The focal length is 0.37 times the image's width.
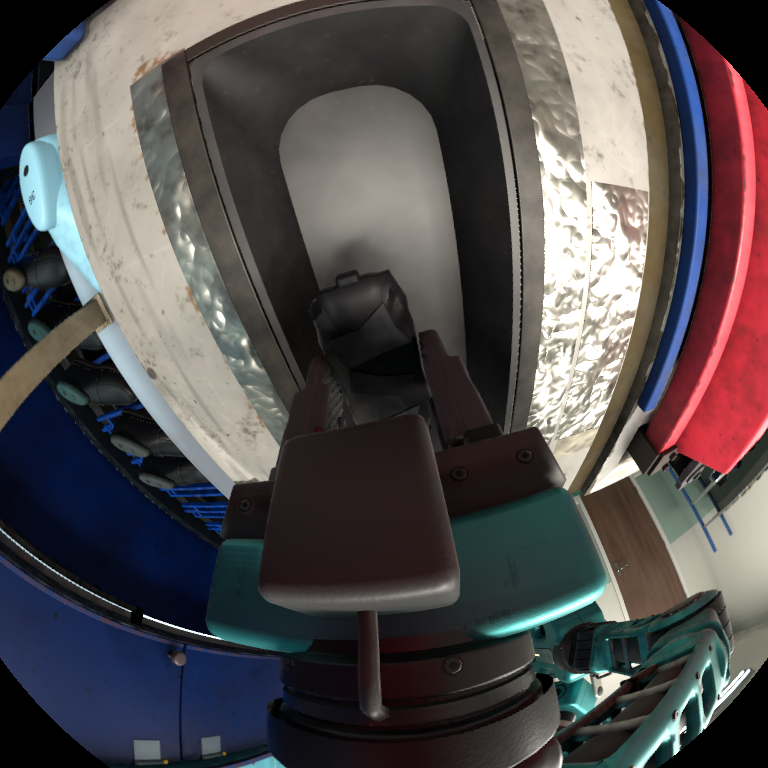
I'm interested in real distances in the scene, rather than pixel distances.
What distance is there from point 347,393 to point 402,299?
6.0cm

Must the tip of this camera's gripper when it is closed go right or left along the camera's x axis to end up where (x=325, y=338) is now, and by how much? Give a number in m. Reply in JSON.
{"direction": "left", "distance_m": 0.025}

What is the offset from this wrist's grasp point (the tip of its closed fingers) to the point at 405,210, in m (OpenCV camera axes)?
(0.018, -0.107, 0.011)

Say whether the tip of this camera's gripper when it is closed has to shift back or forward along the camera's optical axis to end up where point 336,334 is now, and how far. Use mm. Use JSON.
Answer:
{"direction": "back", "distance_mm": 23}

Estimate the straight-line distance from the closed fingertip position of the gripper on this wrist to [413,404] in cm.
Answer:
3.2

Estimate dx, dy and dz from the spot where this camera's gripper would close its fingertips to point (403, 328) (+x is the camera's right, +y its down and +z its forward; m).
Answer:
(0.012, -0.015, -0.024)

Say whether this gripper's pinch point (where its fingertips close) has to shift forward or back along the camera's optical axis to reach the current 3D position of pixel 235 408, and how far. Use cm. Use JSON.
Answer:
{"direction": "forward", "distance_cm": 3.2}

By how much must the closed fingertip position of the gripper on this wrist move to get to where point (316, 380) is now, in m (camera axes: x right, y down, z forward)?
(-0.029, 0.010, -0.025)

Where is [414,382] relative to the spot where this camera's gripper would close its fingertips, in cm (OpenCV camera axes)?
(2.0, 1.0, -0.2)

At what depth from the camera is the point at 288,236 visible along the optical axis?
6.19 inches

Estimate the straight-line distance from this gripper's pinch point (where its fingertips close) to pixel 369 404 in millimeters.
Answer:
24

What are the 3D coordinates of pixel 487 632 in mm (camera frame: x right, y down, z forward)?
(19, 46, 36)

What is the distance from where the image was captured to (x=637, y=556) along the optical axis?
170.4 cm

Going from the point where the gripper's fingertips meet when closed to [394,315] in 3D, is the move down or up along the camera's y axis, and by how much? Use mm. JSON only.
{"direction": "up", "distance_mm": 21}

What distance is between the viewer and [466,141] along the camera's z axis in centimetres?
11.7

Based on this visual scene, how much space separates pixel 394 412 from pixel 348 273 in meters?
0.085

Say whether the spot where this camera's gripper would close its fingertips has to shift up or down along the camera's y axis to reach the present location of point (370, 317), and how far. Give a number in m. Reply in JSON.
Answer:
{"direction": "up", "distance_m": 0.019}

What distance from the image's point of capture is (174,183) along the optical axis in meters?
0.094

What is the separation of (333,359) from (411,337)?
4.0 cm

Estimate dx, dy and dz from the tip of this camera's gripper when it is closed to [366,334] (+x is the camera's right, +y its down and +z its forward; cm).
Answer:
(-0.5, -1.2, -2.4)
